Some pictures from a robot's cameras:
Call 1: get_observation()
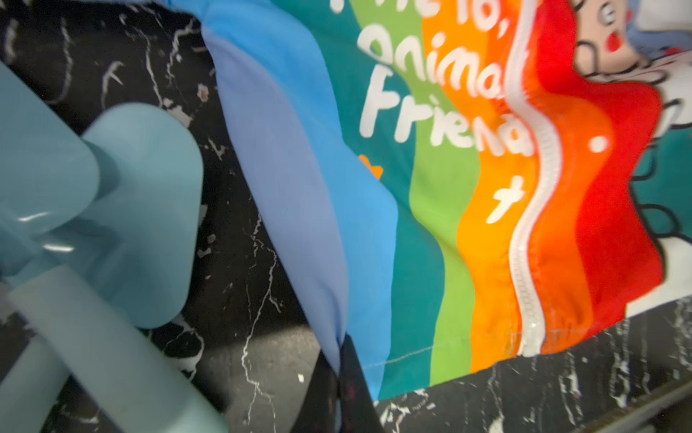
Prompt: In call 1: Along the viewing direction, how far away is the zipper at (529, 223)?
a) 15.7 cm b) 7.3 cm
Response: a

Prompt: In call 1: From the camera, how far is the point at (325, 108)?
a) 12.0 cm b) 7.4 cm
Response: a

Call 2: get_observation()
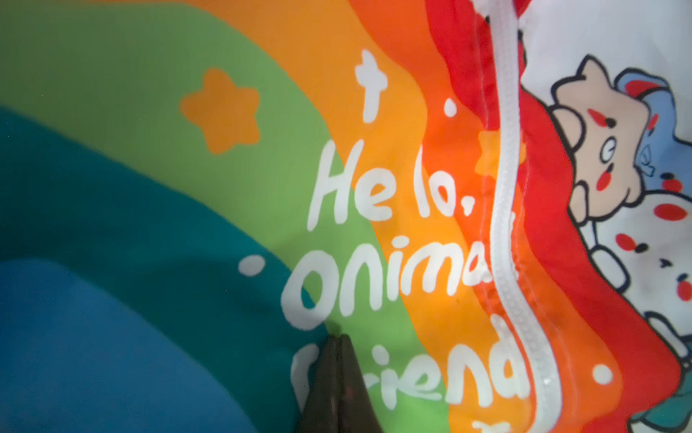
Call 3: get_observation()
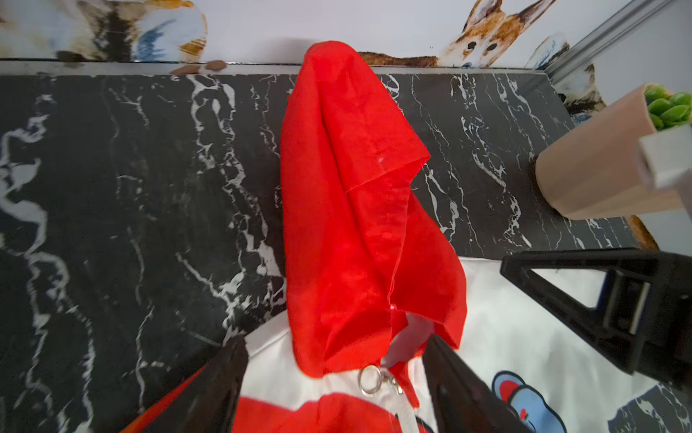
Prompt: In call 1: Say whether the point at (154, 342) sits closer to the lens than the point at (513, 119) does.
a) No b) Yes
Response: b

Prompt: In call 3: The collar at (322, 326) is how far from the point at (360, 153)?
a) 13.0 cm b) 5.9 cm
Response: a

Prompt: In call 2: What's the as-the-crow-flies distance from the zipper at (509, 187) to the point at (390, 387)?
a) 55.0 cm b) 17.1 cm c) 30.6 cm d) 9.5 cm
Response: d

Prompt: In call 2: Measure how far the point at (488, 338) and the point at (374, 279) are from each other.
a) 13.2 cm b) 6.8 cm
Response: b

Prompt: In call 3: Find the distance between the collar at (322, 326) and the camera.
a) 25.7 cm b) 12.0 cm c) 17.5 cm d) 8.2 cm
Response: c

